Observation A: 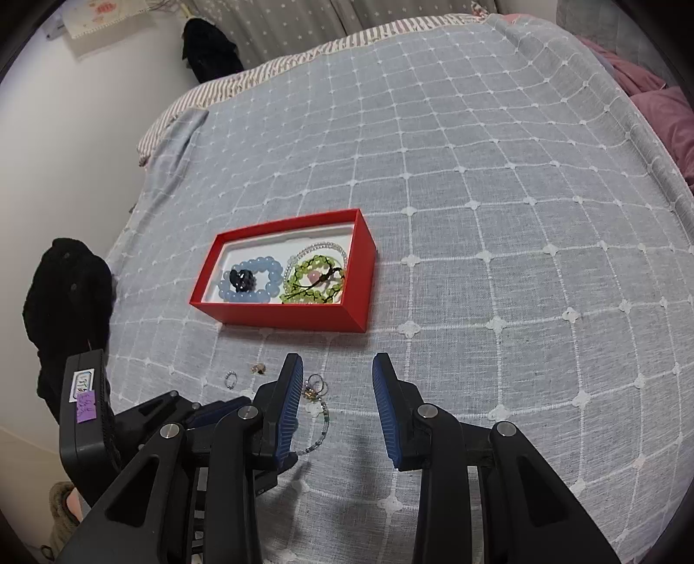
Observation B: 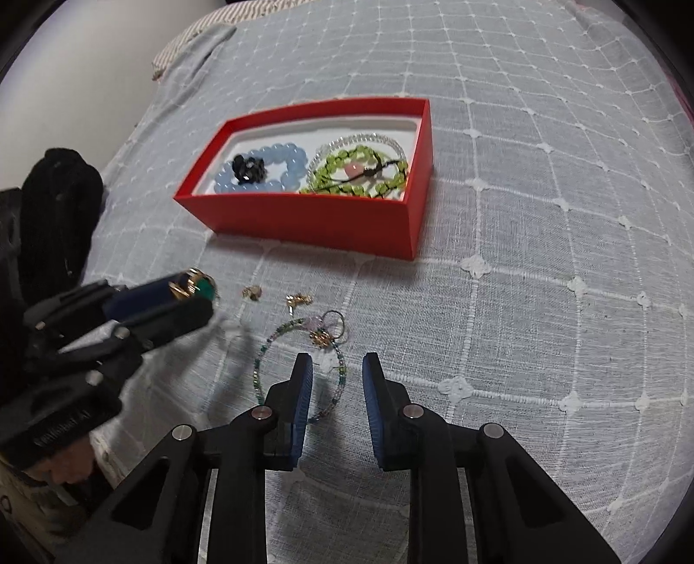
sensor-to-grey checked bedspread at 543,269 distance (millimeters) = 126
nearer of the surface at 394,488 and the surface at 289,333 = surface at 394,488
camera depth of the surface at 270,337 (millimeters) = 162
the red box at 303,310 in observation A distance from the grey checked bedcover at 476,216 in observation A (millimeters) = 199
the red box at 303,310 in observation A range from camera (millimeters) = 203
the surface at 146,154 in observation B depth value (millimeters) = 418
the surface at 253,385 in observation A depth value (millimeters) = 238
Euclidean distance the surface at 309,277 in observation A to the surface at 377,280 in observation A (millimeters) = 65
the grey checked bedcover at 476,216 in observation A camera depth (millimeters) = 244
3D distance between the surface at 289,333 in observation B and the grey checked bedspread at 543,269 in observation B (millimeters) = 163
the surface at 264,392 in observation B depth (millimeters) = 149
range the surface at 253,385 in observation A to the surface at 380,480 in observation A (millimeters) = 146
